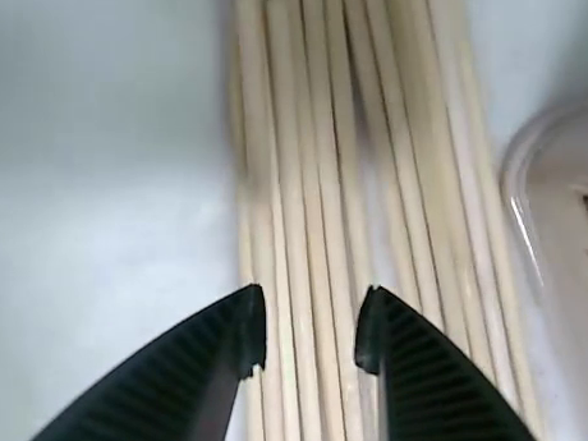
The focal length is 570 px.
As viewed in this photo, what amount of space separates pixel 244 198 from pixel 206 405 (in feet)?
0.241

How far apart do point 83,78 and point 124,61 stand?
0.011m

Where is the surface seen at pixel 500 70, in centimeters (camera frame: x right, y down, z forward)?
(5.9, -4.3, 16.4)

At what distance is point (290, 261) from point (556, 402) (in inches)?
4.17

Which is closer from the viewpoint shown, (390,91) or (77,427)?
(77,427)

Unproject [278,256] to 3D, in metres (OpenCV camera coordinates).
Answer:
(-0.005, 0.010, 0.166)

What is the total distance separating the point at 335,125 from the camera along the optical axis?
0.524 ft

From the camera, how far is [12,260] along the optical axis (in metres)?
0.153

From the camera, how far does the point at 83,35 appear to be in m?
0.142

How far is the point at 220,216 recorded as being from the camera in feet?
0.524

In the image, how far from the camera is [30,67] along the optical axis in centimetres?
14.2

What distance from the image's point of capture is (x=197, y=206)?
15.8 cm

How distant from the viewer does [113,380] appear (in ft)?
0.317

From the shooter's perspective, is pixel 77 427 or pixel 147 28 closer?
pixel 77 427

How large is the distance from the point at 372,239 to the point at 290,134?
40mm

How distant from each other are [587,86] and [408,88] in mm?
56

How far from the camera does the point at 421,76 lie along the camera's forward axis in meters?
0.160

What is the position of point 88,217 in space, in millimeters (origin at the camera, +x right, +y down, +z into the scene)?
(-55, -1, 153)

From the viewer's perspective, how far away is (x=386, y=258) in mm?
173

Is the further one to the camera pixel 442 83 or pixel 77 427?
pixel 442 83

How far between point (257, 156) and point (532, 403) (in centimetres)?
12.0
